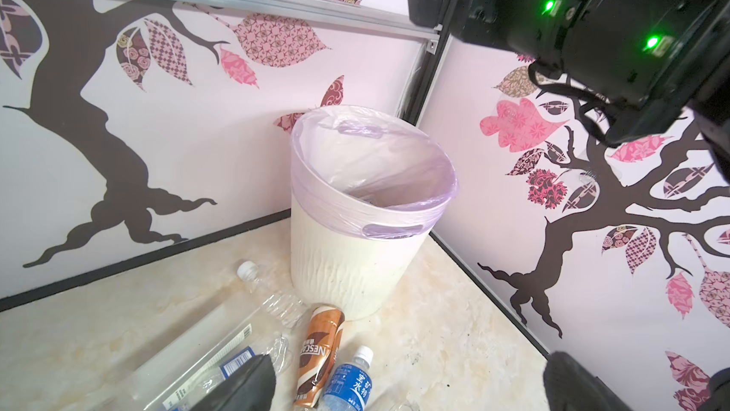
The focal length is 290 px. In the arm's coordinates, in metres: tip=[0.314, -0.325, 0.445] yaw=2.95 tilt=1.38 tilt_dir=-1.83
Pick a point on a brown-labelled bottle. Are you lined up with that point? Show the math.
Brown-labelled bottle: at (318, 354)
Spot straight below the gripper: below the image
Gap right in the image ≈ -0.019 m
Gap up in the image ≈ 0.176 m
Image right, in the arm's axes = (cos(yaw), sin(yaw)) = (cos(2.95), sin(2.95)) = (-0.982, 0.190)
Image up, in the arm's axes = (-sin(yaw), cos(yaw)) = (-0.190, -0.982)
Move = gap right × image right + gap up × image up = -0.019 × (-0.982, 0.190) + 0.176 × (-0.190, -0.982) = (-0.015, -0.176) m
New position = tip + move = (0.314, -0.325) + (-0.015, -0.176) = (0.299, -0.501) m
Distance to move = √((-0.015)² + (-0.176)²) = 0.177 m
Lined up (within 0.02 m)? 0.177 ≥ 0.02, so no
